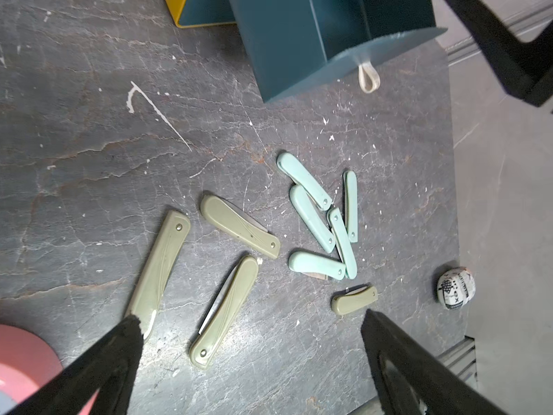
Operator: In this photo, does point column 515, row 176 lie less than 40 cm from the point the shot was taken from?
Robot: no
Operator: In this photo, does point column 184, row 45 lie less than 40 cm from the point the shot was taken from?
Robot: yes
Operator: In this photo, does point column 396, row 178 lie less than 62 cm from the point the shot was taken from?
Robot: yes
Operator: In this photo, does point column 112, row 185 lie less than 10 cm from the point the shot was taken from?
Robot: no
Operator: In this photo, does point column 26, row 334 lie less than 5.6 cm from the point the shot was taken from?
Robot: no
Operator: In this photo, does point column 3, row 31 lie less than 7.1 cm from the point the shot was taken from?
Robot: no
